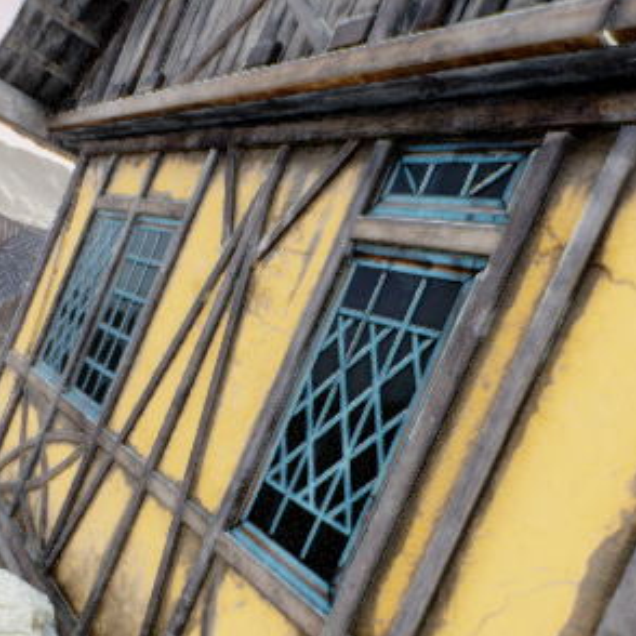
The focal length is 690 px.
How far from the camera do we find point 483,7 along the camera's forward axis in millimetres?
2555

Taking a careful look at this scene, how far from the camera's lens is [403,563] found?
2179mm

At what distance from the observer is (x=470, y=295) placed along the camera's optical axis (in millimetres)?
2434

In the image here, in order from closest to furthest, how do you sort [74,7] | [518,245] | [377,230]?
[518,245] < [377,230] < [74,7]

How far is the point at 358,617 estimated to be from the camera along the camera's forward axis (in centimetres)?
221

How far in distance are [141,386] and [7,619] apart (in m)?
1.41

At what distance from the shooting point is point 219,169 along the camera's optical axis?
4.09 metres

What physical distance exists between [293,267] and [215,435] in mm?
854

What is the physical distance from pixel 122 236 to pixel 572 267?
3.30 meters

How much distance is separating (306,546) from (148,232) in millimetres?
2662

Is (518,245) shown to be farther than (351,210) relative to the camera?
No

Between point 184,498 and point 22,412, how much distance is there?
2.49m

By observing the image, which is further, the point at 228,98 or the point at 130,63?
the point at 130,63

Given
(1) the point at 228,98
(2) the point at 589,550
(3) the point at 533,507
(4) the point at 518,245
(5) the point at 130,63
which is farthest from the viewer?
(5) the point at 130,63

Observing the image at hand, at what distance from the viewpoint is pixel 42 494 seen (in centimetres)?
424

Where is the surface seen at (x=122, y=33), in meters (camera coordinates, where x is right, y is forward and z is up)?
(-1.50, 5.37, 2.09)

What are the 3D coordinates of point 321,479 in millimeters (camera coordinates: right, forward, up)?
(4, 2575, -617)

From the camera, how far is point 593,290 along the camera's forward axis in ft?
6.97

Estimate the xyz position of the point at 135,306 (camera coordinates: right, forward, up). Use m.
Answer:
(-1.15, 4.26, 0.06)

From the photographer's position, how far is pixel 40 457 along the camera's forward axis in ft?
14.7

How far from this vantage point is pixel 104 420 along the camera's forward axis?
3.94 m

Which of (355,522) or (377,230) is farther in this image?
(377,230)

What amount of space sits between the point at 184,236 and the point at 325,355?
161 centimetres
